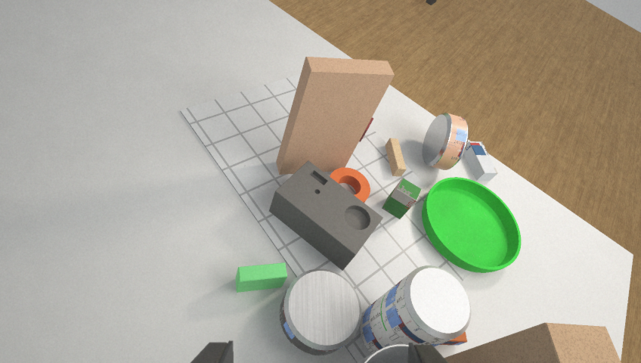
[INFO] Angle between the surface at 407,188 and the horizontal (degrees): 1
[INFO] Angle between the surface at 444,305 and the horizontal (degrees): 0
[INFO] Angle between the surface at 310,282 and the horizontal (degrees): 0
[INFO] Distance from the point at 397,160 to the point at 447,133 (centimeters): 8.1
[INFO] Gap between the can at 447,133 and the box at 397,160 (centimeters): 4.3
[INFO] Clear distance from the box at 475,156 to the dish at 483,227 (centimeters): 3.0
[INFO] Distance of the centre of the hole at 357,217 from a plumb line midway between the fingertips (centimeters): 22.6
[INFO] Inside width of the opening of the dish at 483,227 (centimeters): 14.0
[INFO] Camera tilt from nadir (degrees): 38
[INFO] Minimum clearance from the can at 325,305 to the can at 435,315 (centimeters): 0.8
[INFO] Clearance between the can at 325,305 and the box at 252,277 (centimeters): 0.7
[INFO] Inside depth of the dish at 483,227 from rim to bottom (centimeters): 2.0
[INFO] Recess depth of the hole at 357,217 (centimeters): 0.9
